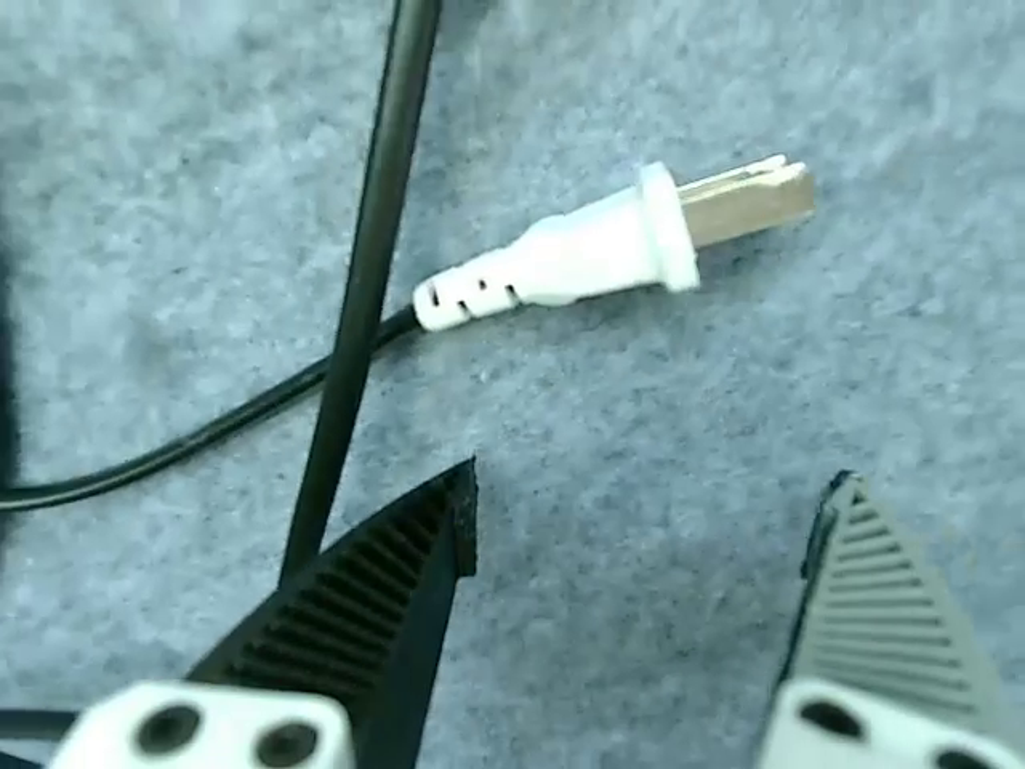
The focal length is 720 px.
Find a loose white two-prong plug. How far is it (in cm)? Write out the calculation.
Pixel: (617, 247)
Edge pixels: (471, 259), (814, 203)
Apparent span = sqrt((814 - 471)**2 + (259 - 203)**2) = 348 px
Physical span ~ 4.4 cm
Depth = focal length * physical span / apparent span = 720 * 4.4 / 348 = 9.1 cm
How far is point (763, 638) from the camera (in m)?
0.151
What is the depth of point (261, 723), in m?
0.072
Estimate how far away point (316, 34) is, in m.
0.094
